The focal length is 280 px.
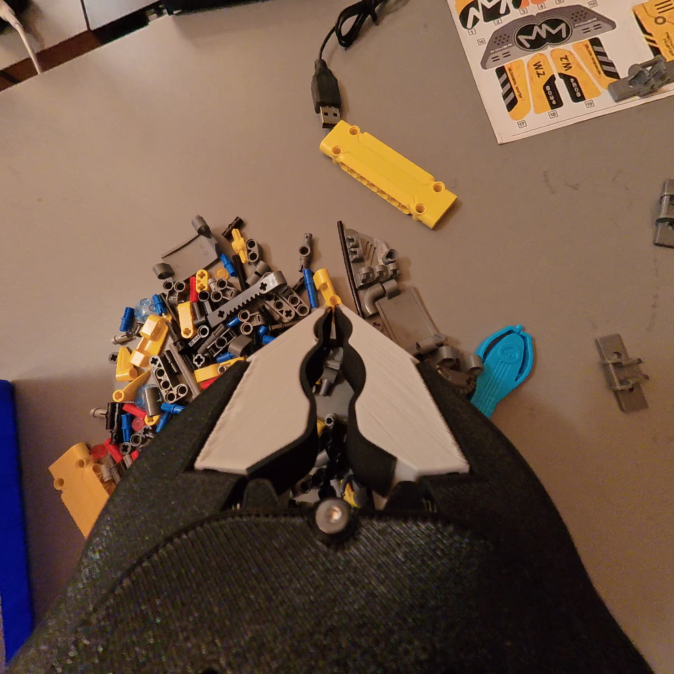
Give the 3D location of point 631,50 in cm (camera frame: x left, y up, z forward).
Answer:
(-17.6, 17.1, 16.9)

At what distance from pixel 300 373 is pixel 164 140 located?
215 millimetres

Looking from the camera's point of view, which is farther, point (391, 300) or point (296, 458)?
point (391, 300)

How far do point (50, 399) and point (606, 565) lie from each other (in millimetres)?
325

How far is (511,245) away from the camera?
0.162 metres

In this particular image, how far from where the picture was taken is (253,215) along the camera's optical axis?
184 millimetres

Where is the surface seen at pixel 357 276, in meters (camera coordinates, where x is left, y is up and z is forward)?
(-0.012, 0.034, 0.162)

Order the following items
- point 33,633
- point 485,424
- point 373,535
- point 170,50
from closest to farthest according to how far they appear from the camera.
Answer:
1. point 373,535
2. point 485,424
3. point 33,633
4. point 170,50

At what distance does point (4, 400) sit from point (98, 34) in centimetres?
28.5

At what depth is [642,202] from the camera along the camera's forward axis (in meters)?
0.157

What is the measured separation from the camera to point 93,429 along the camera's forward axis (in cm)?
17.6

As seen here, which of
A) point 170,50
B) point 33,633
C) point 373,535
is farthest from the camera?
point 170,50

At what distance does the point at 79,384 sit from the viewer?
18.1 centimetres

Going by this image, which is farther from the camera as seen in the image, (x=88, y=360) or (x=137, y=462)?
(x=88, y=360)

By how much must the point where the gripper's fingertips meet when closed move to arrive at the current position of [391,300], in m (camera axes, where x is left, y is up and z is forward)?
(-0.032, 0.007, 0.010)

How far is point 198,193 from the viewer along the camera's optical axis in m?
0.191

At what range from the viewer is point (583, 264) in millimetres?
156

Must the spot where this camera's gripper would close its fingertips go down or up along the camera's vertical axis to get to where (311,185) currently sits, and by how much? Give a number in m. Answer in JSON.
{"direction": "up", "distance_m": 0.083}

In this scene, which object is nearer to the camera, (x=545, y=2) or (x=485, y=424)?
(x=485, y=424)

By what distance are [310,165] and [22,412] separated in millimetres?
246

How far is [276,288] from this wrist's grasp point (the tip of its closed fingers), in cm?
3.6

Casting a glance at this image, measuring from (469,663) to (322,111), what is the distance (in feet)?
0.763

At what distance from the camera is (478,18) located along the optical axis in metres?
0.184

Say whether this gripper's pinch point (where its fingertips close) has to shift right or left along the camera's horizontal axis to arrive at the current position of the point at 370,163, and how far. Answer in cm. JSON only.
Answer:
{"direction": "right", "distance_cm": 2.0}

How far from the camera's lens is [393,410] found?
79 mm

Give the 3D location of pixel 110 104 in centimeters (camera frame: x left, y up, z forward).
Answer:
(16.7, 17.2, 20.9)

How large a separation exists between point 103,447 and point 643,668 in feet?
0.747
